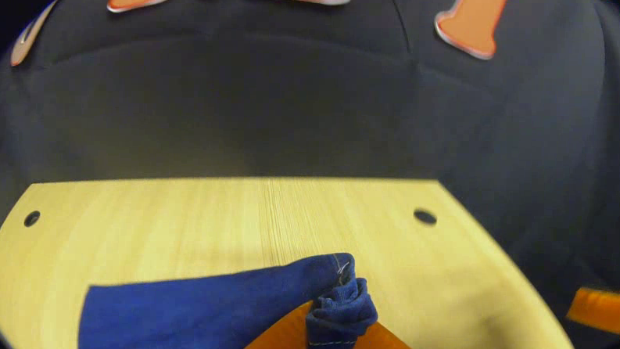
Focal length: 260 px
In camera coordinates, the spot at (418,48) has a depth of 33.6 centimeters.
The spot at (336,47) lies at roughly 33.7 centimeters from the camera.
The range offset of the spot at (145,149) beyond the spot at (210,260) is 7.5 centimeters.
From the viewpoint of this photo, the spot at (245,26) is 29.8 centimeters away.
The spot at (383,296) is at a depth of 28.2 centimeters.
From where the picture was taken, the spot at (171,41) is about 28.9 centimeters away.
